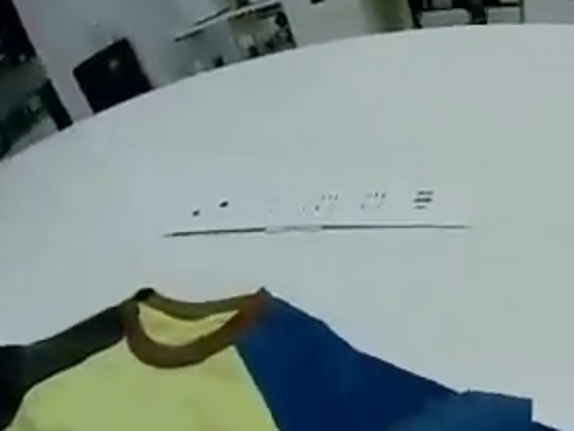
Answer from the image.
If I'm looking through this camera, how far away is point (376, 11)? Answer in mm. About 2150 millimeters from the camera.
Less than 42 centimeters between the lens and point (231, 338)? Yes
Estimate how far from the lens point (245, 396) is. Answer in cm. Roughly 24.4 centimeters.
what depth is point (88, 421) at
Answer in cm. 27.4 centimeters.
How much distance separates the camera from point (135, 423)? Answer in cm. Approximately 25.8 centimeters.
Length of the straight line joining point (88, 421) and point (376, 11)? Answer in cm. About 233.4 centimeters.
